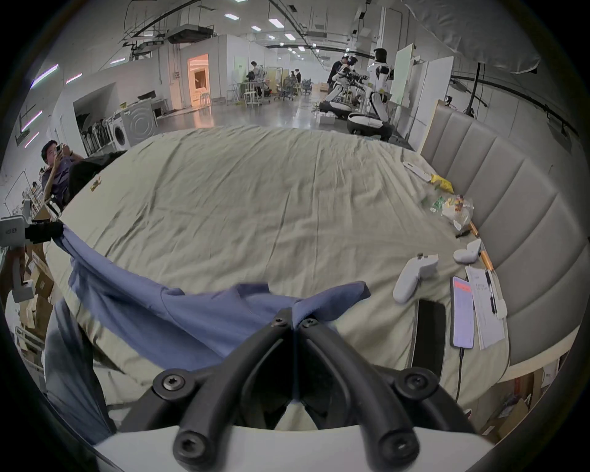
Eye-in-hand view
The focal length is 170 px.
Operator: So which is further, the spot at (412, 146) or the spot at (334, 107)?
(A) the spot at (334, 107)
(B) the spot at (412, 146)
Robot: (A)
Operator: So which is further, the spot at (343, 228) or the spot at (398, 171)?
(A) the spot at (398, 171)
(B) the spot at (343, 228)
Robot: (A)
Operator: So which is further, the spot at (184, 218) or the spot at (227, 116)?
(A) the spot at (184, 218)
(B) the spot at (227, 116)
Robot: (B)
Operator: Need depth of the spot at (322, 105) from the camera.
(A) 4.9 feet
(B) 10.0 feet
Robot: (B)
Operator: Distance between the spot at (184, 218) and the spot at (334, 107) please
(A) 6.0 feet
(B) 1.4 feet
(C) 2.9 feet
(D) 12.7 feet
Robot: (D)
